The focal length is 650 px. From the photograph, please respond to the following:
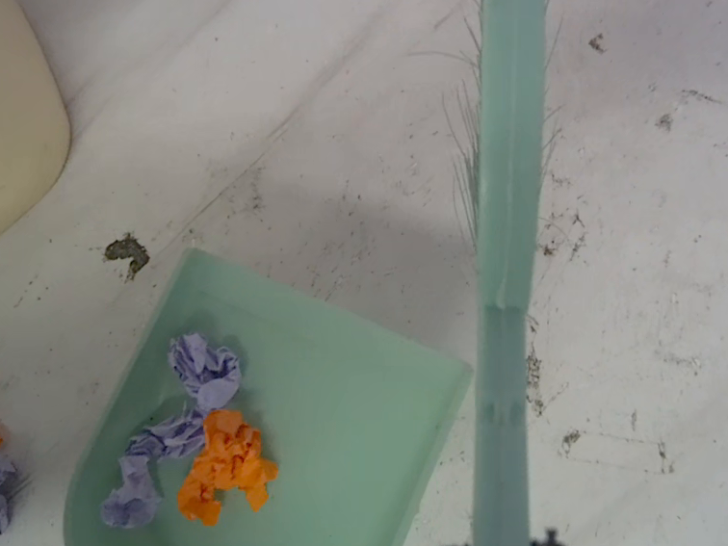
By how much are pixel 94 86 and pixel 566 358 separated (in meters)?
0.35

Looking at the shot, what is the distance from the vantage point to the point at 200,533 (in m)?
0.30

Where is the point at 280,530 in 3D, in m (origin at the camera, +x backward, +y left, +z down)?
(-0.289, 0.030, 0.097)

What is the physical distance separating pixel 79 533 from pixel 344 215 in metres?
0.18

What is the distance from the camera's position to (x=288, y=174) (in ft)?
1.29

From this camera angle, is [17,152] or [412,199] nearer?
[412,199]

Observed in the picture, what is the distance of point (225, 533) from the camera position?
297 mm

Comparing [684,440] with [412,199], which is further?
[412,199]

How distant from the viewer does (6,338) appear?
0.46 m

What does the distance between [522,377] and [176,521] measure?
239 millimetres

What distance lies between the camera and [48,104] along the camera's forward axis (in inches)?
17.61

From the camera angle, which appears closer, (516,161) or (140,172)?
(516,161)

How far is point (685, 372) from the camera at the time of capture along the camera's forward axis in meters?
0.29

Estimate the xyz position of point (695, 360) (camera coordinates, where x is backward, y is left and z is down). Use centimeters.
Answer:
(-28.9, -15.8, 3.9)

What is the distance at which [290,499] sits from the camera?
290 mm

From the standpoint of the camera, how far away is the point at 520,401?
4.05 inches

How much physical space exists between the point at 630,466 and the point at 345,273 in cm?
17.6

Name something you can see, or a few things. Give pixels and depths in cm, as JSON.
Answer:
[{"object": "brush", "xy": [507, 99], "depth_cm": 9.6}]
